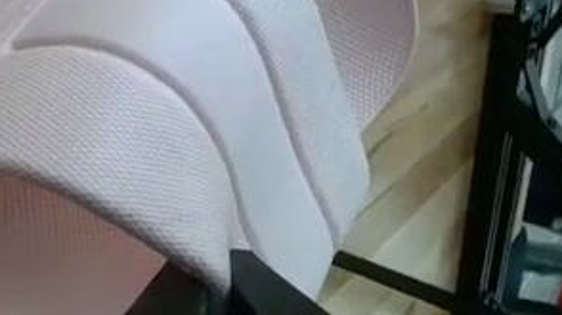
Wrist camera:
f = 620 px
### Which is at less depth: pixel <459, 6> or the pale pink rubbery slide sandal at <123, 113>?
The pale pink rubbery slide sandal at <123, 113>

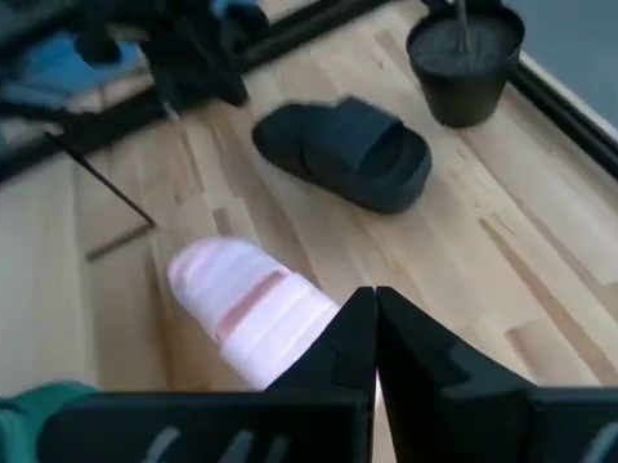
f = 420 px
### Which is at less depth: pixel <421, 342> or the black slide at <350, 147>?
Pixel <421, 342>

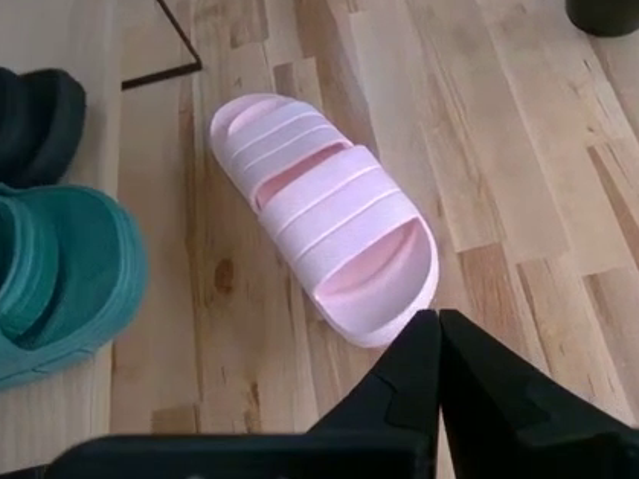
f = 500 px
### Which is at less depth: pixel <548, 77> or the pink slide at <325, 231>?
The pink slide at <325, 231>

